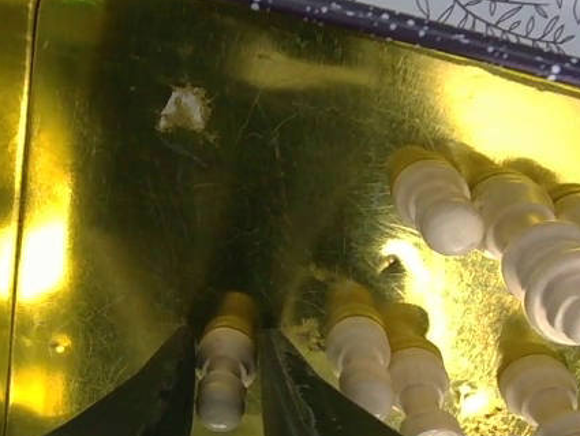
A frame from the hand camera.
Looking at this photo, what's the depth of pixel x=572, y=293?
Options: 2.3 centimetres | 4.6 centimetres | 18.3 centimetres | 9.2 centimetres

9.2 centimetres

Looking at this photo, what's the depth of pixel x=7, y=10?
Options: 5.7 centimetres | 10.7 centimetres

10.7 centimetres

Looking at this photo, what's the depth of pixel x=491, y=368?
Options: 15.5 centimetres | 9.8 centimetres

15.5 centimetres

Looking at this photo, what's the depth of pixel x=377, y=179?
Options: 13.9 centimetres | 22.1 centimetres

13.9 centimetres

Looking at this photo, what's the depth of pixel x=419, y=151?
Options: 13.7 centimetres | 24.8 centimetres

13.7 centimetres

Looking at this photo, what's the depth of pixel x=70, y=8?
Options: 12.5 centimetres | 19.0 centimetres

12.5 centimetres

